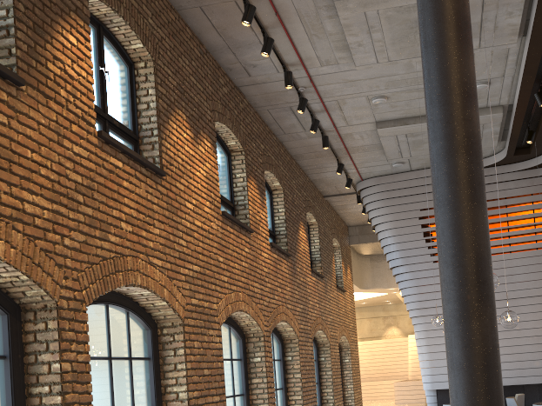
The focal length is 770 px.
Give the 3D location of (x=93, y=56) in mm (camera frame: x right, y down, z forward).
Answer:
(-1780, -1440, 8202)

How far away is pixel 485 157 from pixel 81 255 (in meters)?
13.0

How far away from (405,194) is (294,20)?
8691 mm

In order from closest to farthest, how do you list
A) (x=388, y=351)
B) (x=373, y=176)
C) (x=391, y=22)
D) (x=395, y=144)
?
(x=391, y=22) → (x=395, y=144) → (x=373, y=176) → (x=388, y=351)

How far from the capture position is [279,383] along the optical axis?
48.2 ft

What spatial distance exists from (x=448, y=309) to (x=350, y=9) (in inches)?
225

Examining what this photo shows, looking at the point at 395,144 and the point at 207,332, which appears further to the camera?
the point at 395,144

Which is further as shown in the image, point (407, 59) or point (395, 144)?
point (395, 144)

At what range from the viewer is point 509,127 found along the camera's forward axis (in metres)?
15.5

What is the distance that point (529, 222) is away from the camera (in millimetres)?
18775

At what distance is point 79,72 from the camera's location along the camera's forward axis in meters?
7.15

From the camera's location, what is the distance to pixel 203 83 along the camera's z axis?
1088cm

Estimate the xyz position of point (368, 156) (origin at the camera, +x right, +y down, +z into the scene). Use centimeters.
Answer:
(213, -101, 1703)

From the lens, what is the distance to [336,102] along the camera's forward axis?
13.6 meters

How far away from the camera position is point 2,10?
624 cm

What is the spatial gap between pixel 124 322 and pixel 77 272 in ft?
5.74

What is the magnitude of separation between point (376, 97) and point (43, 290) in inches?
342

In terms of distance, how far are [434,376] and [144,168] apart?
11725 mm

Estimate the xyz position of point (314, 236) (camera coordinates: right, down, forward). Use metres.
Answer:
(1.08, 0.84, 19.11)

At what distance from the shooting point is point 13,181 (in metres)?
5.78

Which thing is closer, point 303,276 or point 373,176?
point 303,276

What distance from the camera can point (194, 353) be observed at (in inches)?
355

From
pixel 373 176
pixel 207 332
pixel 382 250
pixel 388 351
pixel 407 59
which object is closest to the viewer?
pixel 207 332
